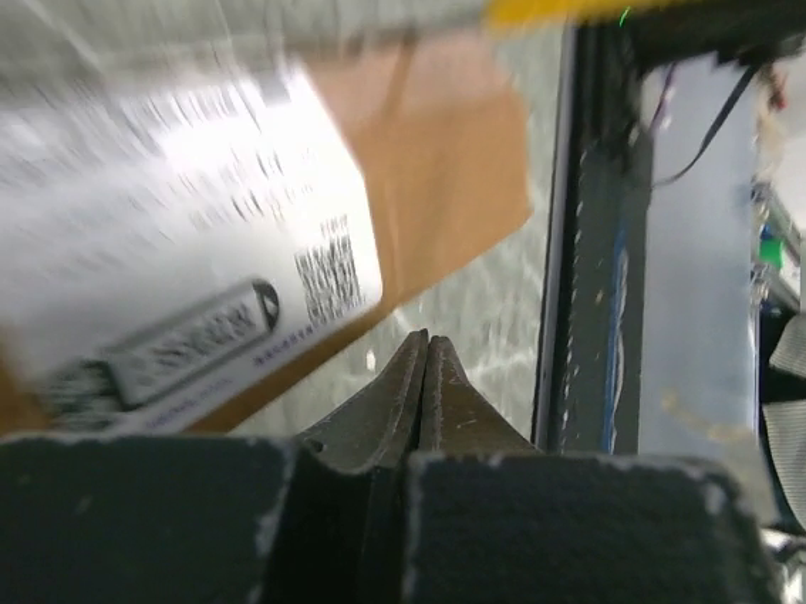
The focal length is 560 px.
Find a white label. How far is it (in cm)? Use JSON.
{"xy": [188, 242], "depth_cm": 10.2}
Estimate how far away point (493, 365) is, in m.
0.308
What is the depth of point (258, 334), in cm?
11.3
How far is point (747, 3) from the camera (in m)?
0.113
